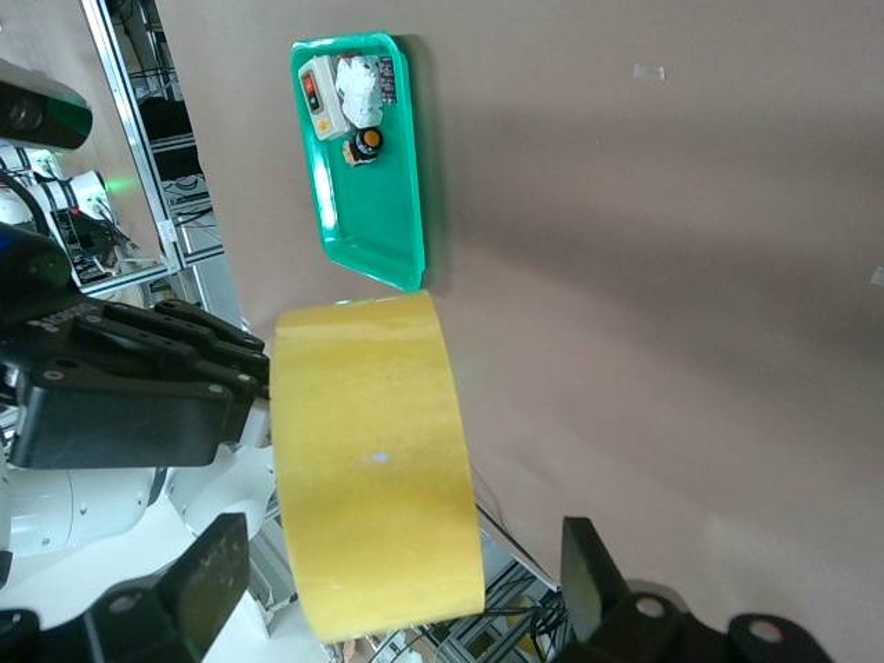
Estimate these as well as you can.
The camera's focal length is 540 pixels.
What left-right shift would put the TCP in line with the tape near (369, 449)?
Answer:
left by 10 millimeters
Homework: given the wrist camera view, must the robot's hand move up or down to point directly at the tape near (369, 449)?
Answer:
up
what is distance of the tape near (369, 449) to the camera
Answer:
145 millimeters
